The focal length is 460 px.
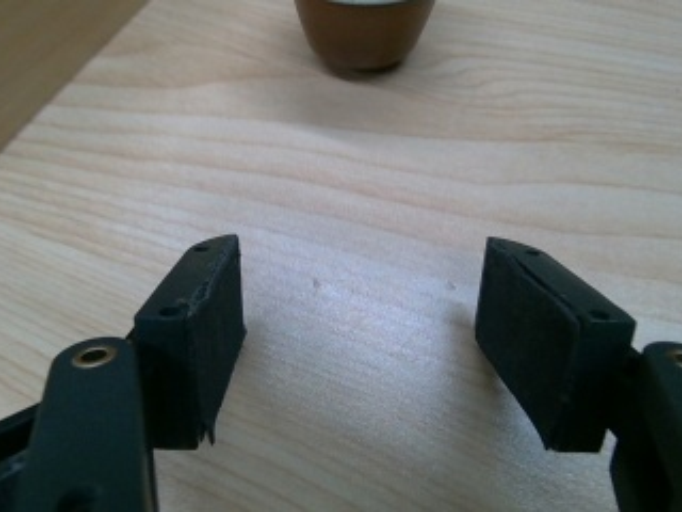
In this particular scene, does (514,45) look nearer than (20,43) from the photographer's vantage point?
No

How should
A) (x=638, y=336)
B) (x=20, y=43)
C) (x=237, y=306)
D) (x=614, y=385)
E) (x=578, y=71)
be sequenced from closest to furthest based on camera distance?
(x=614, y=385), (x=237, y=306), (x=638, y=336), (x=20, y=43), (x=578, y=71)

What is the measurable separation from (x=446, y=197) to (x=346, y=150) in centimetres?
3.3

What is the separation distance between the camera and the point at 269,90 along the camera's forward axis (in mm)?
152

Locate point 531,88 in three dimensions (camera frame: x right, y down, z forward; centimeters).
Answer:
(6.2, -5.4, 15.2)

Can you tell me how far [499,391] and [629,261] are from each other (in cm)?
5.1

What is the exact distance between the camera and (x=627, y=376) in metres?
0.066

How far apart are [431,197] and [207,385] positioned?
0.083 m

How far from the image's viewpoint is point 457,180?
133 mm

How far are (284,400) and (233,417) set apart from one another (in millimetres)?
12

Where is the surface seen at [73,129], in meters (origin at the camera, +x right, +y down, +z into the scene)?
(-0.085, -0.040, 0.143)

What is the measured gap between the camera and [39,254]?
120 mm

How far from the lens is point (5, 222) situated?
12.5 cm

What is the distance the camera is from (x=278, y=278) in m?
0.117

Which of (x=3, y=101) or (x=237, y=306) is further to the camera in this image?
(x=3, y=101)

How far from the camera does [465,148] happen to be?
0.139m

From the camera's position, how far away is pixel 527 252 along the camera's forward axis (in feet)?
0.280

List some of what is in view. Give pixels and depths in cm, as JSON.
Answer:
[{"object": "small cup", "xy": [363, 30], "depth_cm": 13.5}]
